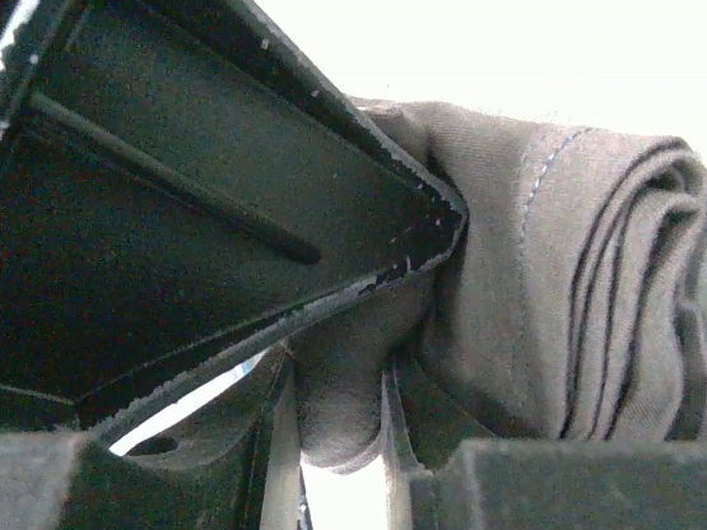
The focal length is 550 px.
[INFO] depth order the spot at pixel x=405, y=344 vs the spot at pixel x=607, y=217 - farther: The spot at pixel x=405, y=344.
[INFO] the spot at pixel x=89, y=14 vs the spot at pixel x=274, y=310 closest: The spot at pixel x=89, y=14.
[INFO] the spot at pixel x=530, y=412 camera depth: 11 centimetres.
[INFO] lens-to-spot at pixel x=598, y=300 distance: 9 centimetres.
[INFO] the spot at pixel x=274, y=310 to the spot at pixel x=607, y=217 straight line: 6 centimetres.
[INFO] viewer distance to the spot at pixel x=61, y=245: 7 centimetres.
